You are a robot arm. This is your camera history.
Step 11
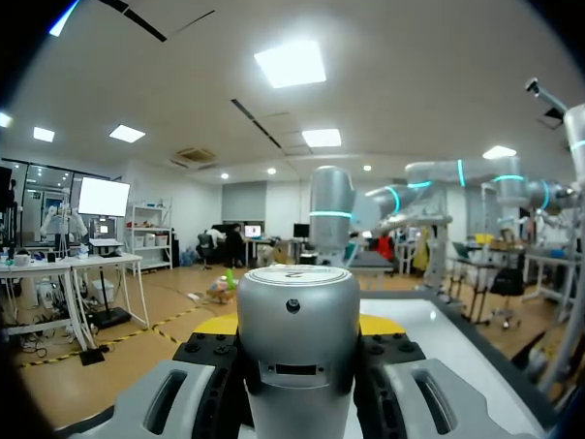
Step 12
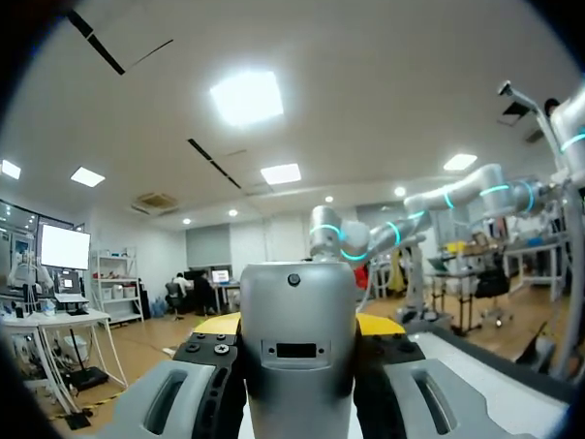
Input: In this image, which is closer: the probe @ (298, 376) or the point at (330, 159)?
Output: the probe @ (298, 376)
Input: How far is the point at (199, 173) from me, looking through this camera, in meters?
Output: 2.99 m
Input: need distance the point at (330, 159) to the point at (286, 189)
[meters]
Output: 1.28 m
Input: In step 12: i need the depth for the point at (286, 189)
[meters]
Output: 4.11 m
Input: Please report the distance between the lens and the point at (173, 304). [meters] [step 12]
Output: 3.99 m
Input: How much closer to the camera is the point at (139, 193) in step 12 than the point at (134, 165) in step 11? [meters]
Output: 0.51 m
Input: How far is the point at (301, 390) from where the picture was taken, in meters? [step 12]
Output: 0.06 m
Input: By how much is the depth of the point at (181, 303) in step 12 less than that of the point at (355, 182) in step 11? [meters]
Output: 0.89 m
